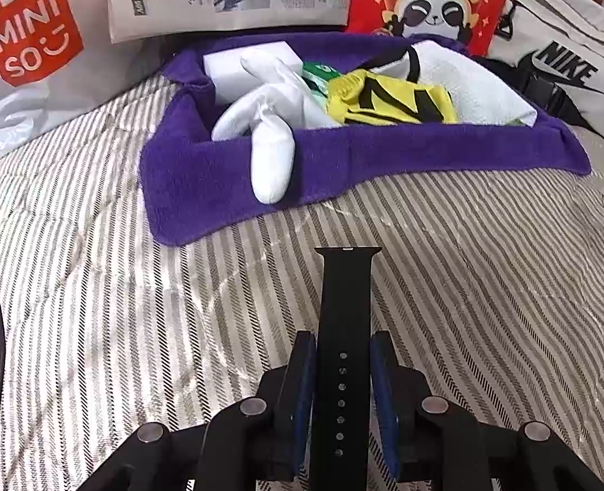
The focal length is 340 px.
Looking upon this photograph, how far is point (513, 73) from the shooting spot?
37.7cm

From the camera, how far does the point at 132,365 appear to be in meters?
0.139

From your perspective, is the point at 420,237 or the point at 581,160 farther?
the point at 581,160

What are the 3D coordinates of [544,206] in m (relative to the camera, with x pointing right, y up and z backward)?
(0.196, 0.034, -0.224)

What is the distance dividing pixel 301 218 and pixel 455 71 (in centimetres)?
19.9

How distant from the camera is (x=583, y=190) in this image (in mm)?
245

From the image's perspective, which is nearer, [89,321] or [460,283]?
[89,321]

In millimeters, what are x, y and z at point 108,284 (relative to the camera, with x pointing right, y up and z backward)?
(-109, -21, -167)

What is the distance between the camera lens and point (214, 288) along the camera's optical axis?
0.168 m

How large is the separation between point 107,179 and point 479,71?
31.8cm

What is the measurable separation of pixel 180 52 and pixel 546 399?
1.336ft

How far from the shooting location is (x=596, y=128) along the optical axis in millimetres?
346

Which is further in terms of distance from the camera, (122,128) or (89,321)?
(122,128)

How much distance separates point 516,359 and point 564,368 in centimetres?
3.5

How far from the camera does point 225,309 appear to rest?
0.527ft

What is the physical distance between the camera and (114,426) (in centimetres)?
11.9

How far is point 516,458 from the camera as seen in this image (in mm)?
55
